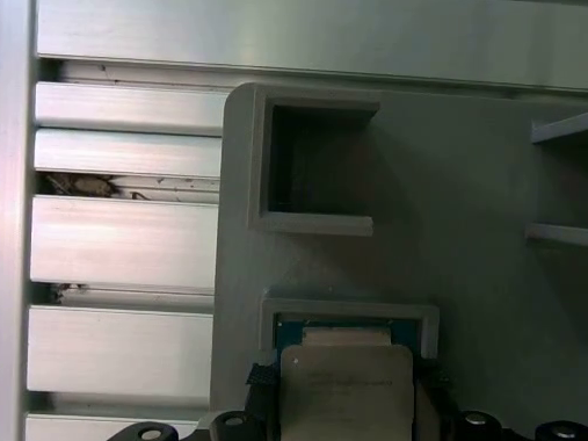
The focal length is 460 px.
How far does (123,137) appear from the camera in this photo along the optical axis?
164 millimetres

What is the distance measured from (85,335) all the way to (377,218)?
0.11 m

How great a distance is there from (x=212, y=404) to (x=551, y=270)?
4.93 inches

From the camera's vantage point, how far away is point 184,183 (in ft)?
0.54

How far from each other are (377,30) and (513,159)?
0.07 m

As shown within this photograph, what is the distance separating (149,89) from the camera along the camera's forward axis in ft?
0.53

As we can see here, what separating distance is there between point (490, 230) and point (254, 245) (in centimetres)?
8.2

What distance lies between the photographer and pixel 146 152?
164 mm

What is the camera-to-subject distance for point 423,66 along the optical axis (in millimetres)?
159

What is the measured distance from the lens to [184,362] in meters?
0.17

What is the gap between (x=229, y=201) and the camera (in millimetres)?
157

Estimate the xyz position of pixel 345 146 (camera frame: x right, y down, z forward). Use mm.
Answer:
(17, -25, 155)

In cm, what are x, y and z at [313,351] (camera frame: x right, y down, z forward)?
(0.6, 3.9, 14.0)

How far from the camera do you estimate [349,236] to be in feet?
0.51

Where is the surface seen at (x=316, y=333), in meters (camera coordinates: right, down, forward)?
(0.007, 0.036, 0.146)

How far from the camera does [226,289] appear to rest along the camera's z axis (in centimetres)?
15.9

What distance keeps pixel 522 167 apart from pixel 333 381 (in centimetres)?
9.6

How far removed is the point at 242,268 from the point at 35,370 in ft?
0.28
